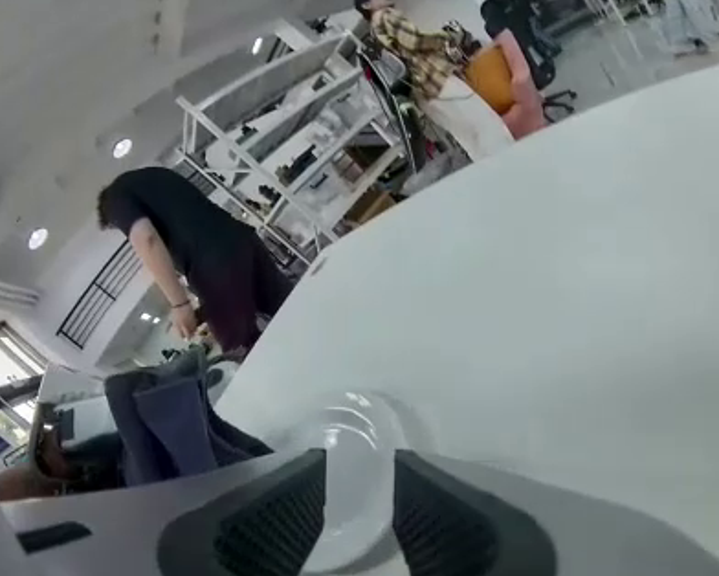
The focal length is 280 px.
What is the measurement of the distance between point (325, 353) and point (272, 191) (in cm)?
223.8

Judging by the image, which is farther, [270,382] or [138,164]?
[138,164]

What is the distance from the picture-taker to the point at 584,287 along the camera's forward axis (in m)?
0.14

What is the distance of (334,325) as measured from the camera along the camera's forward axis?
37.8 cm

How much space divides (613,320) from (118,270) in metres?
8.79

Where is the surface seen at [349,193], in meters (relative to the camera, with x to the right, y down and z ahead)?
(-0.085, -0.809, 2.321)

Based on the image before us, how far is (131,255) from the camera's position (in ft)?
20.44

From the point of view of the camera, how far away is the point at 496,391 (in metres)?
0.14

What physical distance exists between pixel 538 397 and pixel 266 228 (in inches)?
101.70

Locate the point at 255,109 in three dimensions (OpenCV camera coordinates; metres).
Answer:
(-1.075, -1.903, 2.590)

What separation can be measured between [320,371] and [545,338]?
25.4 cm

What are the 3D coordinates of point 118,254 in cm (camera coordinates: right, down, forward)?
(-639.7, -104.8, 601.1)

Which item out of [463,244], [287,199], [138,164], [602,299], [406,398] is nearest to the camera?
[602,299]

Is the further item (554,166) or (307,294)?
(307,294)

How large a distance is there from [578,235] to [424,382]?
6.09 inches

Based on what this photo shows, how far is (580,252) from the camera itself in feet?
0.52

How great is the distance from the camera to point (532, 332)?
0.15 meters

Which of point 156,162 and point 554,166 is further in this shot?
point 156,162

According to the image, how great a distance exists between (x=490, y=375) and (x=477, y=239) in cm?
14.7

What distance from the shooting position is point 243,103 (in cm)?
222.0

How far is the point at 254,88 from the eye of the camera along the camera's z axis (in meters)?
2.15

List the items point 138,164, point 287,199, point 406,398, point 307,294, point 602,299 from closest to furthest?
point 602,299 → point 406,398 → point 307,294 → point 287,199 → point 138,164

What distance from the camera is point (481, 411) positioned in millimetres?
144
